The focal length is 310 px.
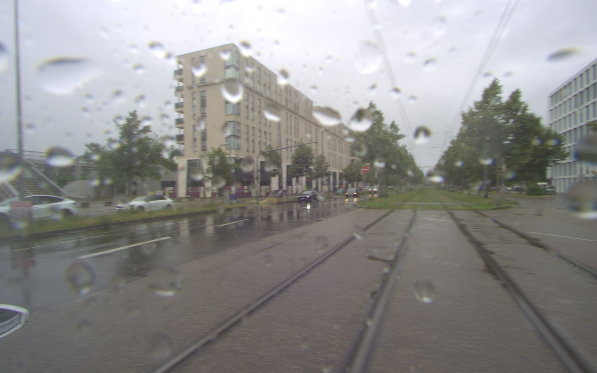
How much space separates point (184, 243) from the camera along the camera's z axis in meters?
8.71

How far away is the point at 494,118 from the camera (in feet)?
83.4

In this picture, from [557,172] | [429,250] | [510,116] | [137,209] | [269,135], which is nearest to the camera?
[429,250]

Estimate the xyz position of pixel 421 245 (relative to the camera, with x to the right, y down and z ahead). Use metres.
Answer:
(3.05, 1.28, 7.61)

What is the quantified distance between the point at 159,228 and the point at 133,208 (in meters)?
4.94

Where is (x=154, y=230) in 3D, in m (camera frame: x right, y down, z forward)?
(-9.09, 2.31, 19.17)

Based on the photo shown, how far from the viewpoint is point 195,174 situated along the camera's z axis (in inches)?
2188

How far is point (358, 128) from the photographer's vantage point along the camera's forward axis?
104ft

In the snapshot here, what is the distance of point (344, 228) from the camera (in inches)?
433

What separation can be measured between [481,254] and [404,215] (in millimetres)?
8810

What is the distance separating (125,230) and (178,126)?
148 feet

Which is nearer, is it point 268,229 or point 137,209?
point 268,229

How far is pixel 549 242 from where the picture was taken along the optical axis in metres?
7.93

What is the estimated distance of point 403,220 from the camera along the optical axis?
1330 cm

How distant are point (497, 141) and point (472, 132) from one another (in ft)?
9.23

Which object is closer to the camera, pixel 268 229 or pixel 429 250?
pixel 429 250

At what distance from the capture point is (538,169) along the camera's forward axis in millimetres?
50517

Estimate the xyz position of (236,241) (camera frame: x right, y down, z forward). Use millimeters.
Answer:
(-1809, 1378, 8851)

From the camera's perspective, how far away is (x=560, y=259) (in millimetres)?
6172

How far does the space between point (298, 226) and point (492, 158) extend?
3136cm

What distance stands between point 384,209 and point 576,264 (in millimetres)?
14218

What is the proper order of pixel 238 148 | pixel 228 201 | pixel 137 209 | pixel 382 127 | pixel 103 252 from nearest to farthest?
pixel 103 252 < pixel 137 209 < pixel 228 201 < pixel 382 127 < pixel 238 148

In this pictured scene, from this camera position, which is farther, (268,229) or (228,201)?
(228,201)
